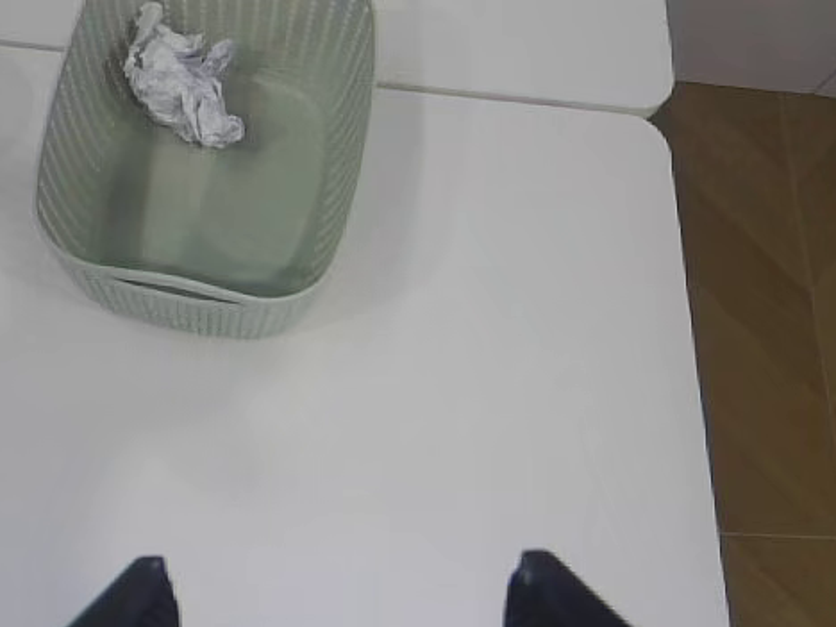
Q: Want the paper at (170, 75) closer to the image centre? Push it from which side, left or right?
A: left
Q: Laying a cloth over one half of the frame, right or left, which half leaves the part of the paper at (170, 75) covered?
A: left
